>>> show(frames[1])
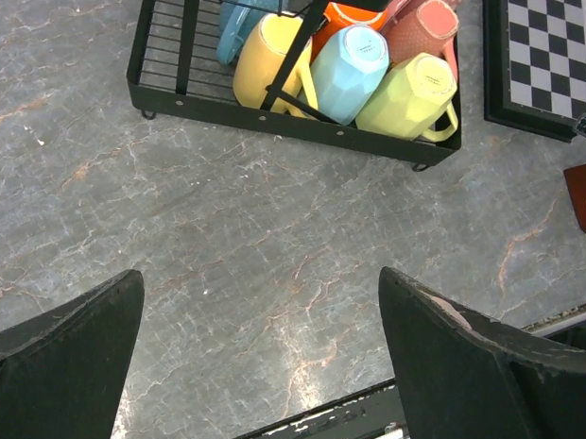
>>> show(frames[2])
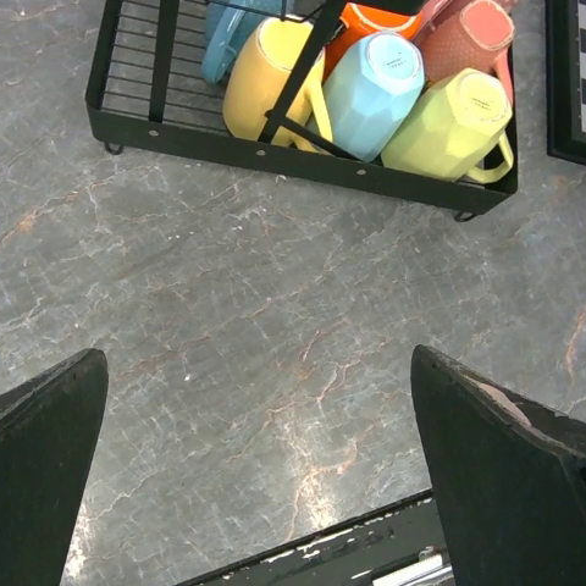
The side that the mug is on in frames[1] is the right.
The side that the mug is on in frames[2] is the right.
